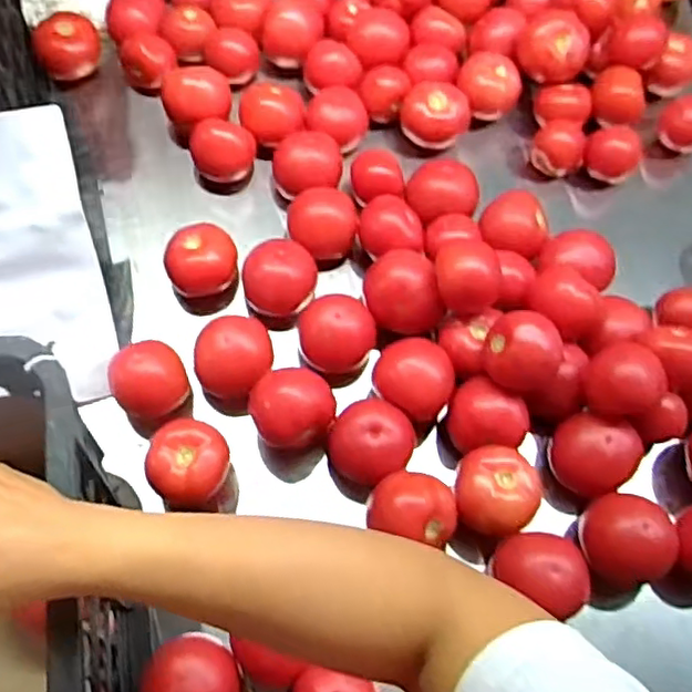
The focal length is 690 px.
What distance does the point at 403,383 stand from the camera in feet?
1.986

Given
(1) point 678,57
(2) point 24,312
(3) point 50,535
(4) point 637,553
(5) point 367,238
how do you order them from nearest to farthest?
(3) point 50,535
(4) point 637,553
(2) point 24,312
(5) point 367,238
(1) point 678,57

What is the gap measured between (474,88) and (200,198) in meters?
0.332

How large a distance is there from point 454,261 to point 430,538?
0.793 ft

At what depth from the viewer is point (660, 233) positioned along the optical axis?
2.675ft

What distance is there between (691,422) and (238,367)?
40.8 centimetres

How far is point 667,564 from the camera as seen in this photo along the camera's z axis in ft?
1.854

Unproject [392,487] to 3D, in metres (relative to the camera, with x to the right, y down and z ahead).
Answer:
(0.038, 0.117, 0.572)

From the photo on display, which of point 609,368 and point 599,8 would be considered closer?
point 609,368

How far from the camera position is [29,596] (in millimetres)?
293

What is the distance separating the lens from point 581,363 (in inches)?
24.82

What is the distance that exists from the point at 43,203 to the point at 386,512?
0.396 m

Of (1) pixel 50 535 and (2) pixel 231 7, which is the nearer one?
(1) pixel 50 535

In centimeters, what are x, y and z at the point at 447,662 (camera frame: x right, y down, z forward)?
(5.0, 15.5, 33.8)

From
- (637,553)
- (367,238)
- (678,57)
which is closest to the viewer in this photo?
(637,553)

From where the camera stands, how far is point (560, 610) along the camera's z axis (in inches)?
21.44

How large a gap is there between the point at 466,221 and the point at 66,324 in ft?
1.331

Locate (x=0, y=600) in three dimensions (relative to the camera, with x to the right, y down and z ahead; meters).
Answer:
(-0.149, 0.110, 0.291)

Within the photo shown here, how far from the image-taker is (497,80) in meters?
0.772

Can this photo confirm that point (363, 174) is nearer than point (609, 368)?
No

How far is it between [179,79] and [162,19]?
125 mm

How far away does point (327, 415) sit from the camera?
1.966 feet

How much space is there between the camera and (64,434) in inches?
14.87
